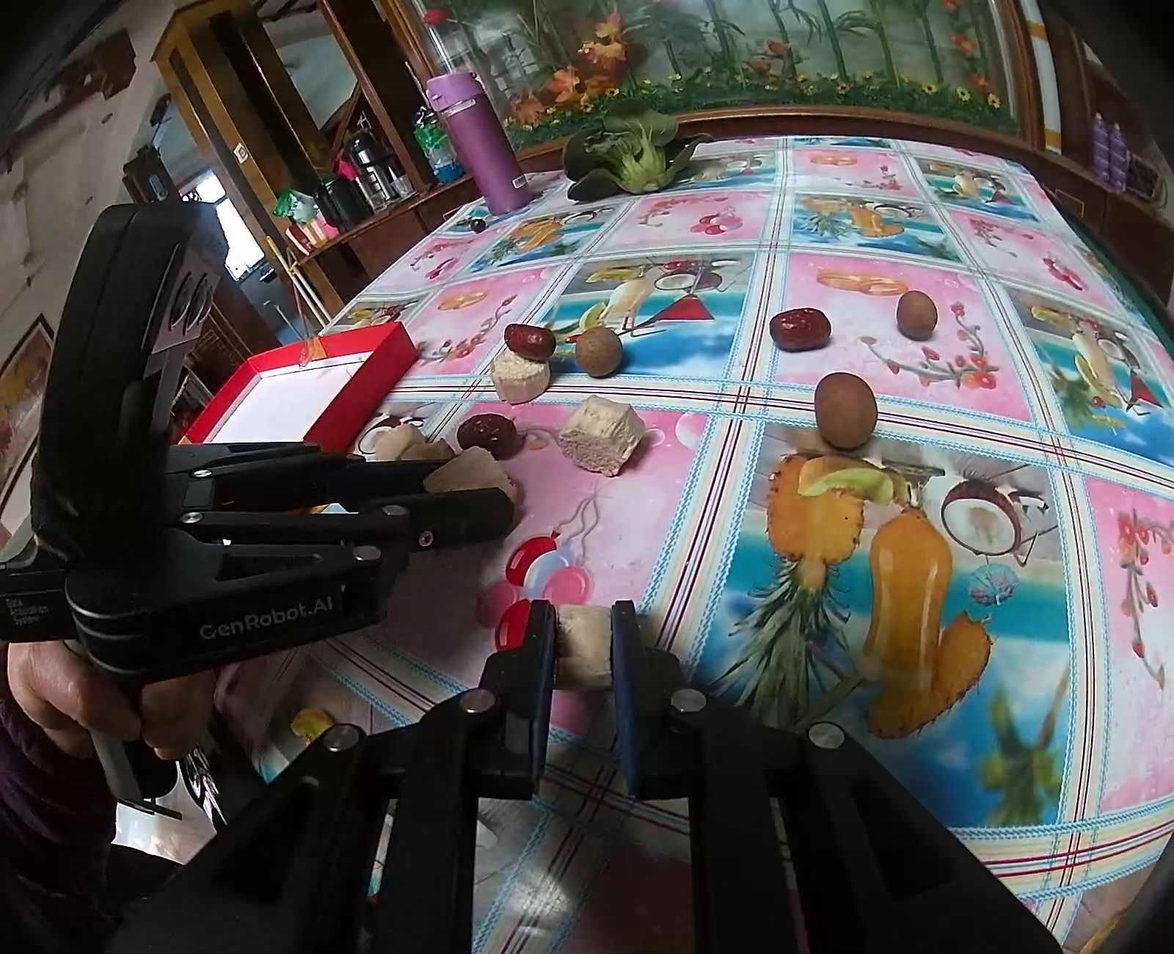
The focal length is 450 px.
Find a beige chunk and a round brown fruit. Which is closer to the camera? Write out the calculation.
Beige chunk: pixel (601, 435), depth ≈ 15.2 cm
Round brown fruit: pixel (845, 402), depth ≈ 12.7 cm
Compare the depths: 12.7 < 15.2
Answer: round brown fruit
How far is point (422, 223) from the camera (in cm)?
128.2
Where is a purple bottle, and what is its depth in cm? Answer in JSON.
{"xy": [491, 153], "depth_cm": 44.2}
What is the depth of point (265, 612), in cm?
7.4
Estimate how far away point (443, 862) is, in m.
0.04
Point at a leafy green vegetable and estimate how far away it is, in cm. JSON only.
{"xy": [637, 153], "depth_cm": 34.6}
